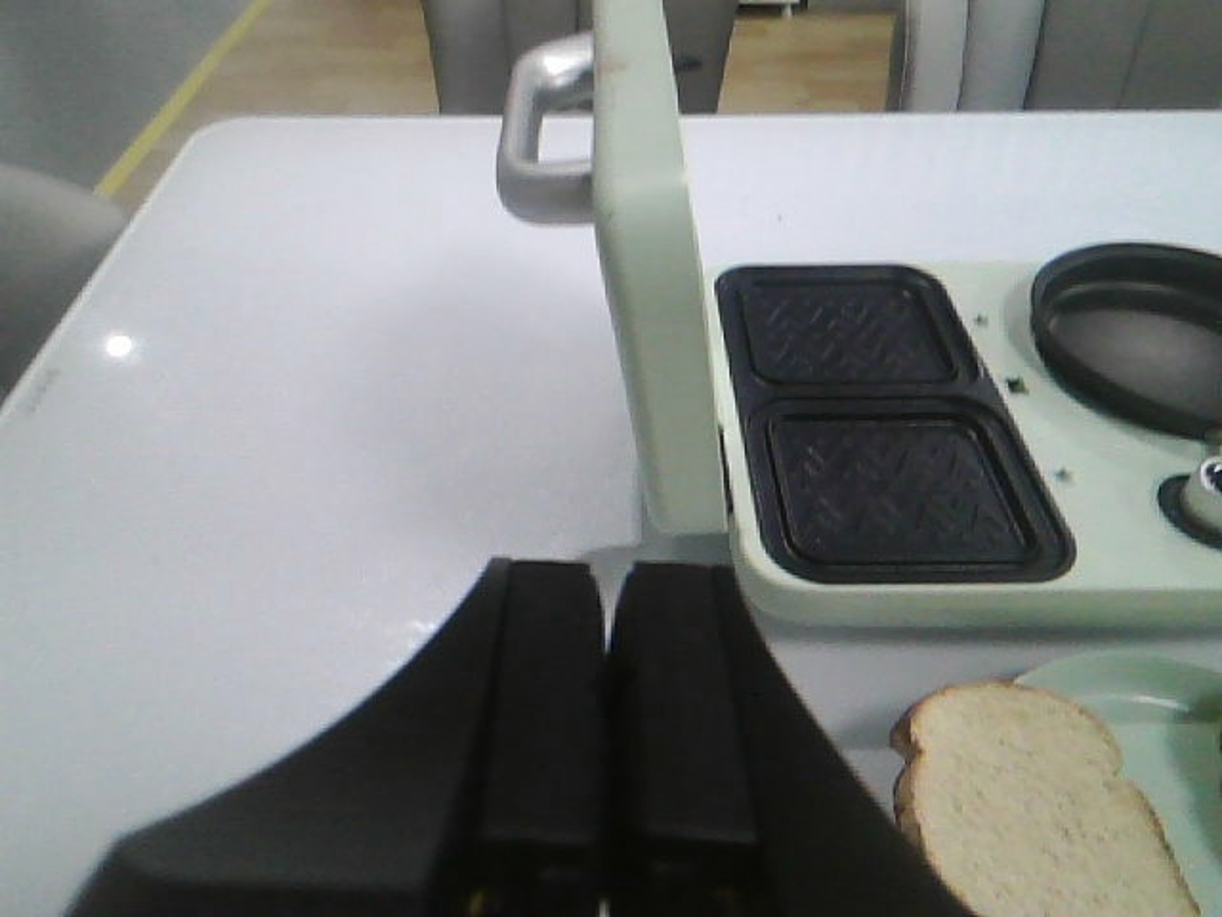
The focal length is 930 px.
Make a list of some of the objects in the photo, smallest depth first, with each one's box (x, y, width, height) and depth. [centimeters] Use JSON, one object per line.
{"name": "bread slice", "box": [892, 682, 309, 235], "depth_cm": 36.2}
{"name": "light green plate", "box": [1018, 653, 204, 264], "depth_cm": 41.3}
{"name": "breakfast sandwich maker", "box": [498, 0, 724, 627], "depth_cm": 46.7}

